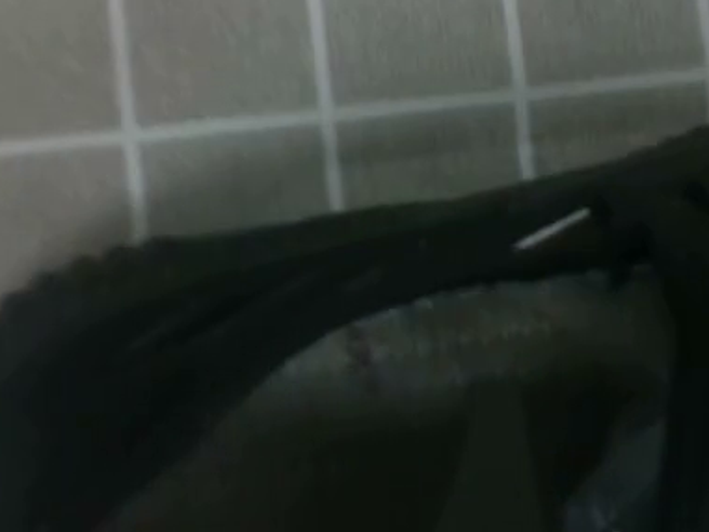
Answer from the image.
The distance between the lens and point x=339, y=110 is 229 millimetres.
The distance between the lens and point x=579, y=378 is 229 millimetres.
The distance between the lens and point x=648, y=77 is 234 millimetres.
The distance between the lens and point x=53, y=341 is 213 millimetres.
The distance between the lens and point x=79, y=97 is 226 millimetres.
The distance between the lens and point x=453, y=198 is 229 millimetres.
